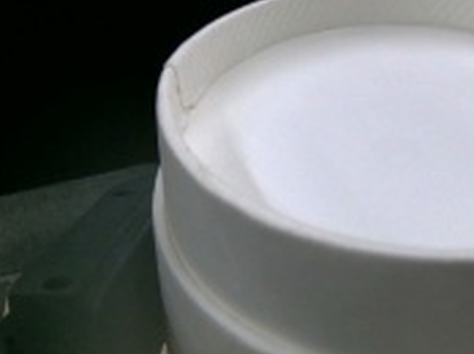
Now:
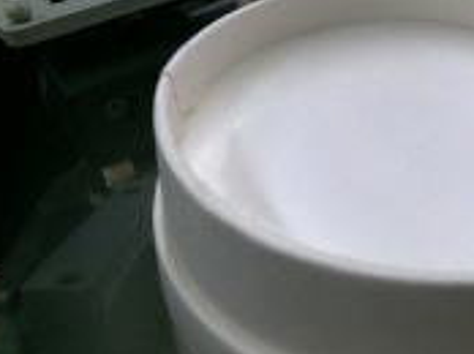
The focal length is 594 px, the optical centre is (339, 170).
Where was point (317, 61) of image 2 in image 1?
moved
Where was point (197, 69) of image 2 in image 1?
moved
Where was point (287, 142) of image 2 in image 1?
moved
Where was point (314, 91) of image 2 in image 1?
moved
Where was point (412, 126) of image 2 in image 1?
moved
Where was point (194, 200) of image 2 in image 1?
moved
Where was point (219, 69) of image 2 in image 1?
moved
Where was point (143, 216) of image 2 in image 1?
on the gripper
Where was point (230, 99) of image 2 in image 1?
moved
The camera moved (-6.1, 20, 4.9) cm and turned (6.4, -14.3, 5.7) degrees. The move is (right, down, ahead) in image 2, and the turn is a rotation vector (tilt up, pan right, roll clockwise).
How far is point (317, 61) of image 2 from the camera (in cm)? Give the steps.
In image 1: it moved, so can't triangulate
Estimated depth ≈ 8.4 cm
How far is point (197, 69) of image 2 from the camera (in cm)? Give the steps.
In image 1: it moved, so can't triangulate
Estimated depth ≈ 7.7 cm
